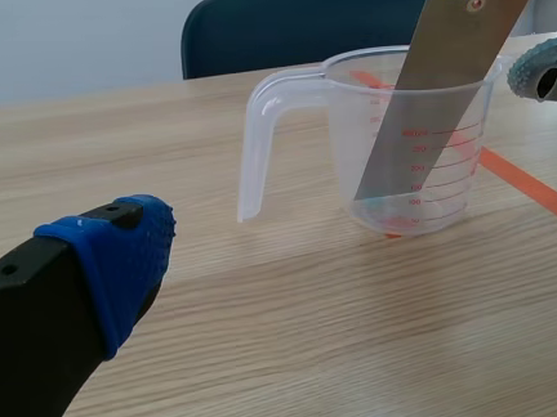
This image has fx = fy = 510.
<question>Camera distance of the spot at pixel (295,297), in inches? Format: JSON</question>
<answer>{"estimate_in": 9.6}</answer>
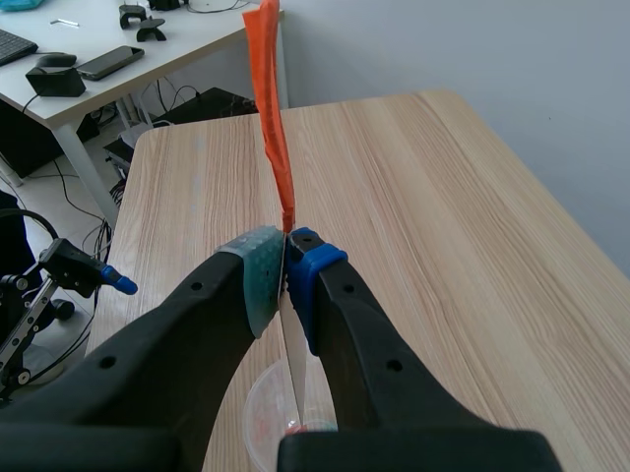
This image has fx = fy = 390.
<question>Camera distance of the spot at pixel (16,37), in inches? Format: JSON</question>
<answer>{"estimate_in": 39.0}</answer>
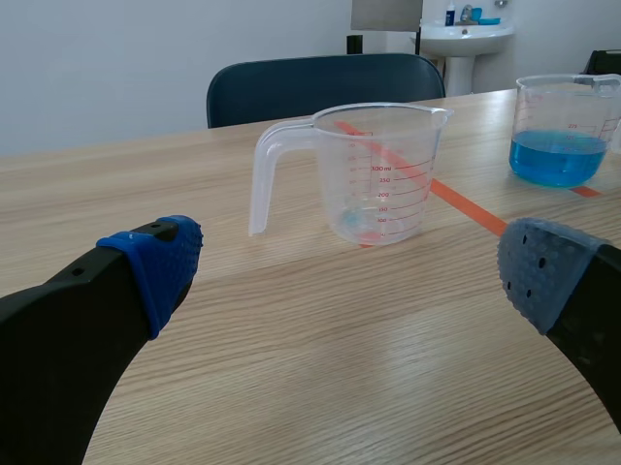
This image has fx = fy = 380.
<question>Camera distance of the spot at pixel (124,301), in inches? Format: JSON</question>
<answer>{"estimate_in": 3.3}</answer>
